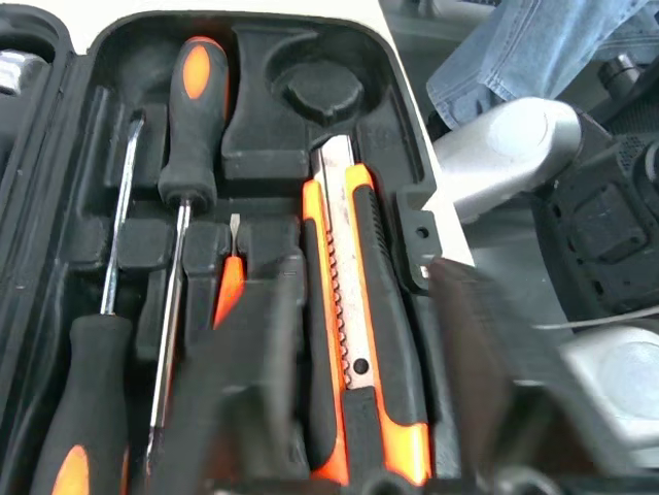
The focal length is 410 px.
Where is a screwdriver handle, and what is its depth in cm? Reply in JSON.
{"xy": [200, 79], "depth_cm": 17.6}
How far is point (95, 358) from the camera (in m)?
0.123
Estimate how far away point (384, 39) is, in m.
0.197
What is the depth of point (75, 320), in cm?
12.7
